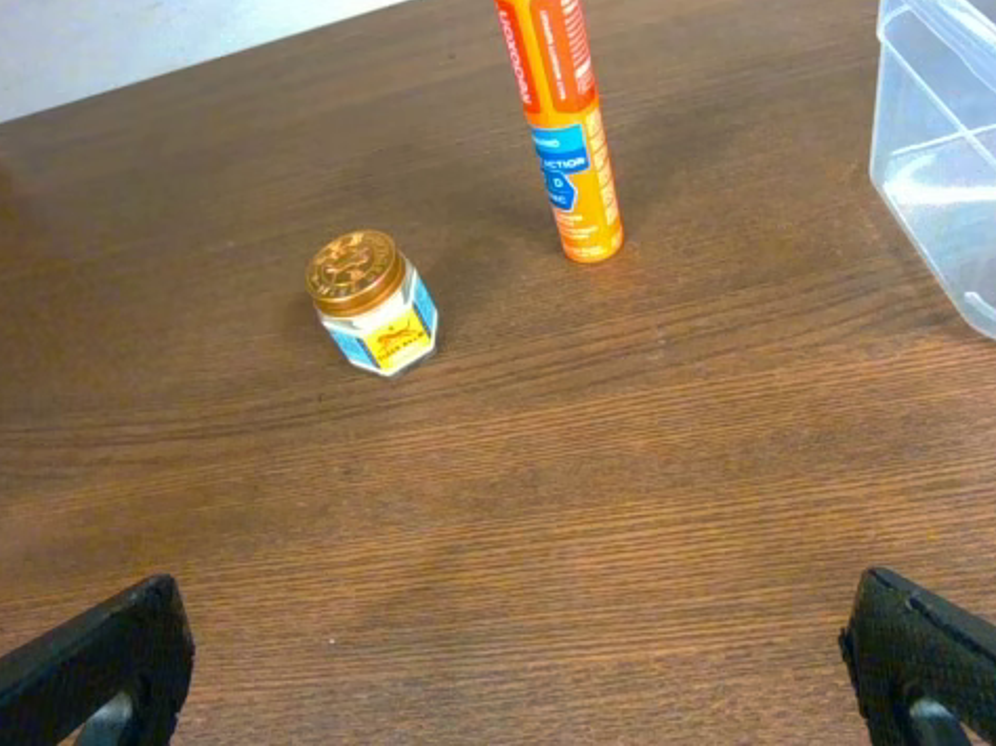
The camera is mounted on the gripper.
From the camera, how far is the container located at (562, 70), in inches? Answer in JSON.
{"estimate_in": 9.3}

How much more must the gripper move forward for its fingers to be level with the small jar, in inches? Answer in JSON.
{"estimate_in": 7.0}

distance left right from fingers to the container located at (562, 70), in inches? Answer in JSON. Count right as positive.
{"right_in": 0.5}

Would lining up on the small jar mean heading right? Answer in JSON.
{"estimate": false}

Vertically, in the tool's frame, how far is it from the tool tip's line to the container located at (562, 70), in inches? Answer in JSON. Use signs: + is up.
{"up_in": 2.4}

